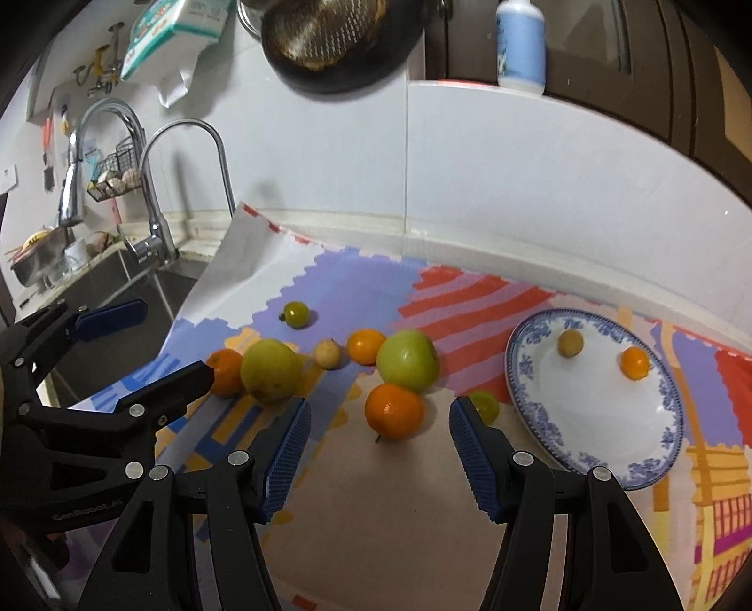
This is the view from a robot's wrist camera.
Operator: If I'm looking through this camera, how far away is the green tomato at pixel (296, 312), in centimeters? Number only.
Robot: 27.9
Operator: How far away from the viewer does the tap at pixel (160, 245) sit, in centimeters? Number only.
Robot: 45.4
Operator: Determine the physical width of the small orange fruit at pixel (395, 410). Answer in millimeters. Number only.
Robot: 39
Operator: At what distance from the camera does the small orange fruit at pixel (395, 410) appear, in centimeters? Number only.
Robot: 17.8
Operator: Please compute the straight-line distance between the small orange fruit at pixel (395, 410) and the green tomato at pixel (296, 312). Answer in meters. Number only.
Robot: 0.152
